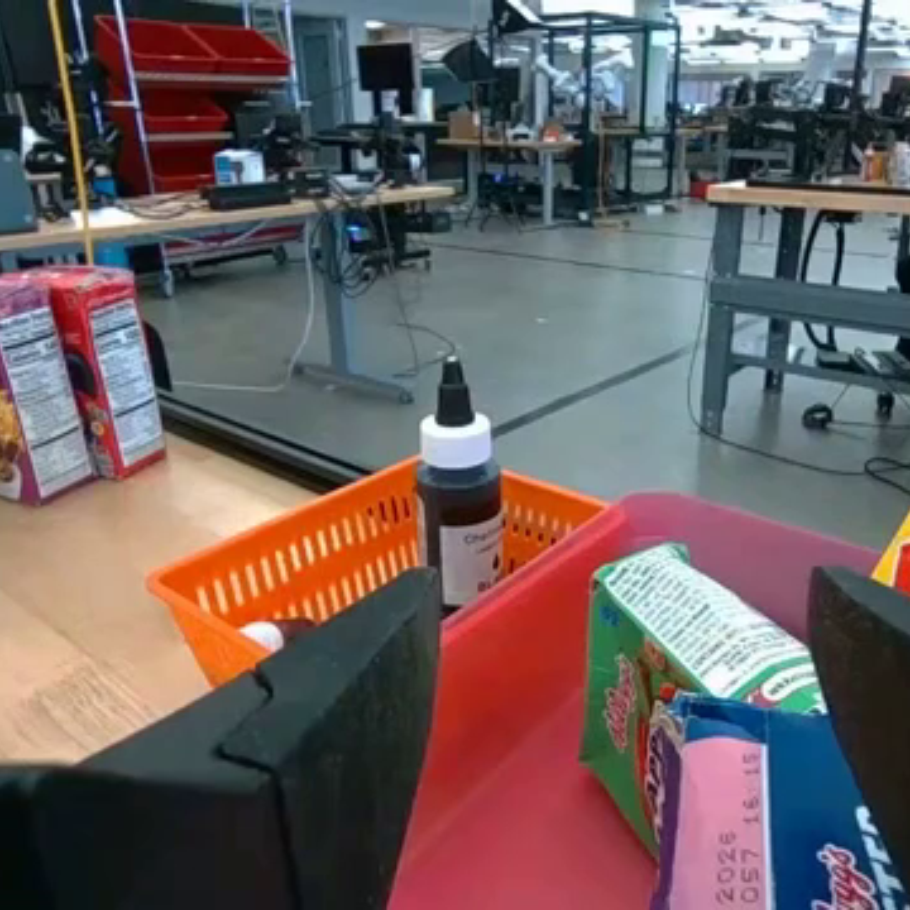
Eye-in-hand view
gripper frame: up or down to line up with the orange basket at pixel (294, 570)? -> down
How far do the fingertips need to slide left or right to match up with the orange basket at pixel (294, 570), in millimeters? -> 112 millimeters left
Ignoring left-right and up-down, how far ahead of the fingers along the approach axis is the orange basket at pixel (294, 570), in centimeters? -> approximately 20.2 centimeters
